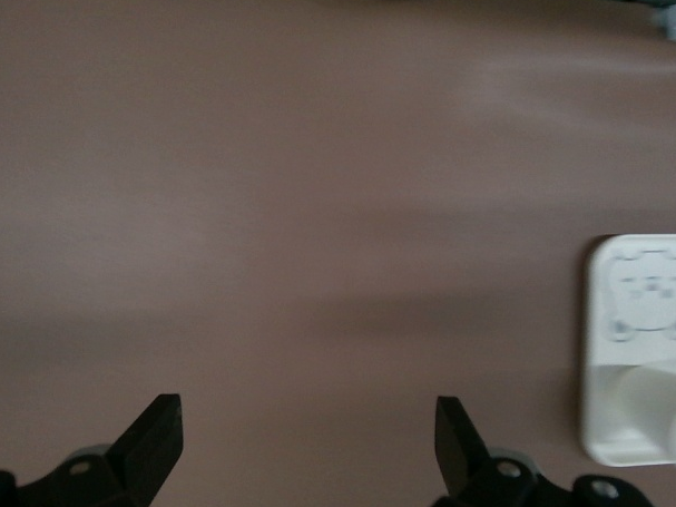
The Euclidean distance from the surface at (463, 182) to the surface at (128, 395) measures 0.35 m.
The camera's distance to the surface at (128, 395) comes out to 0.37 m.
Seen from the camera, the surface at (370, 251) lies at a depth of 0.39 m.
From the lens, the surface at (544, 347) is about 0.41 m away.
